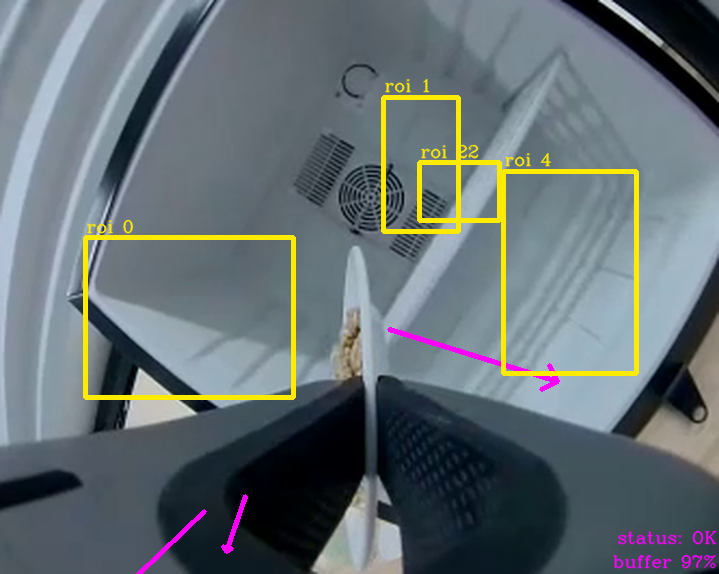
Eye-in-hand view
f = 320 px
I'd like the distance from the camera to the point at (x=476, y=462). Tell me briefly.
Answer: Estimated at 71 mm.
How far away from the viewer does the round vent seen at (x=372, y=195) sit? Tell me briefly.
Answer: That's 390 mm.
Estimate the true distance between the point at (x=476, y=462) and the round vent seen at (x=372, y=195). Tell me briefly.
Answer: Approximately 354 mm.
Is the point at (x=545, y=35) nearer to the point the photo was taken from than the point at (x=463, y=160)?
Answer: yep
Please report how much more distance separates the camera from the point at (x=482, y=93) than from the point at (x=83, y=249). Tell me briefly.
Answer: The point at (x=482, y=93) sits 79 mm further back.
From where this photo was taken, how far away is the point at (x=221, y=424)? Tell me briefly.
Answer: Roughly 78 mm from the viewpoint.
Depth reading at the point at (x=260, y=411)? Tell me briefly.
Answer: The camera is 87 mm from the point at (x=260, y=411).
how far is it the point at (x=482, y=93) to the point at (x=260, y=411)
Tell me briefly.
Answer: Roughly 377 mm in a straight line.
